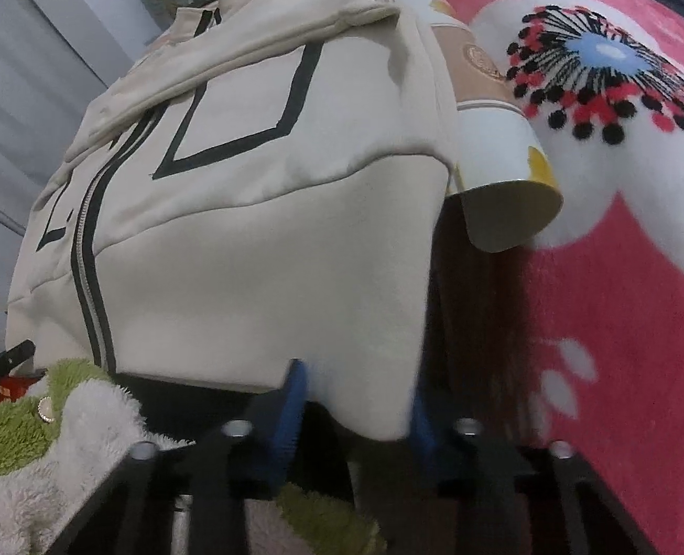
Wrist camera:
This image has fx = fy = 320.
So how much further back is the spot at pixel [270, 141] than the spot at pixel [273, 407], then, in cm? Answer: 7.4 centimetres
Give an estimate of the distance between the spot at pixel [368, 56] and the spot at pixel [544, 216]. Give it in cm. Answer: 14.2 centimetres
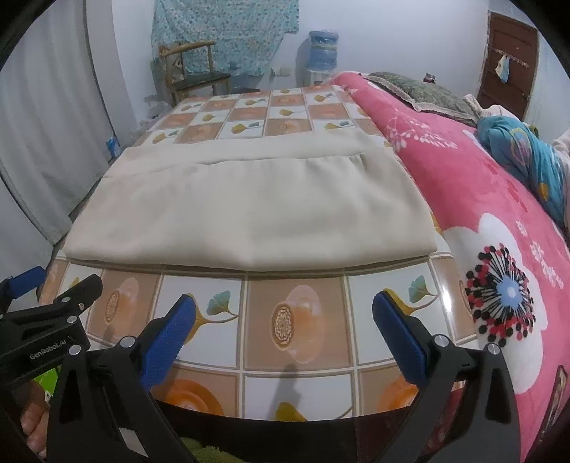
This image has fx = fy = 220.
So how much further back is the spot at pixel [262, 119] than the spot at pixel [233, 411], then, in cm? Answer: 32.4 centimetres
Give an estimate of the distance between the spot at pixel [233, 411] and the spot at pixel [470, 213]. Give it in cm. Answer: 36.0 centimetres
